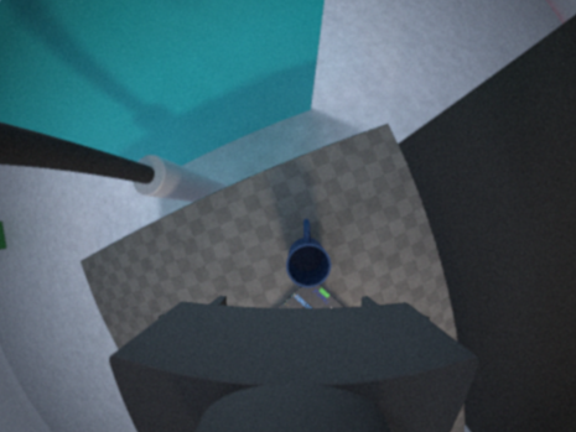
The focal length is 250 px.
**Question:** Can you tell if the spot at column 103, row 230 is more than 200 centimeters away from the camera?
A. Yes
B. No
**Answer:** B.

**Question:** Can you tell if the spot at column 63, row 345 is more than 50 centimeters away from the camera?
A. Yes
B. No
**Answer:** A.

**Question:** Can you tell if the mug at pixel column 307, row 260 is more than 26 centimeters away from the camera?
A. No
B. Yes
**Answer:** B.

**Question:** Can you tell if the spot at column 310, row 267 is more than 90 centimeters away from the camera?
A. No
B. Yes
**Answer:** A.

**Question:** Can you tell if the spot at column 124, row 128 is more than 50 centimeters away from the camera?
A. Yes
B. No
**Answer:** A.

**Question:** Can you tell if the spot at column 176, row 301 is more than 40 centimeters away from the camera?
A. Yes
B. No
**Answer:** A.

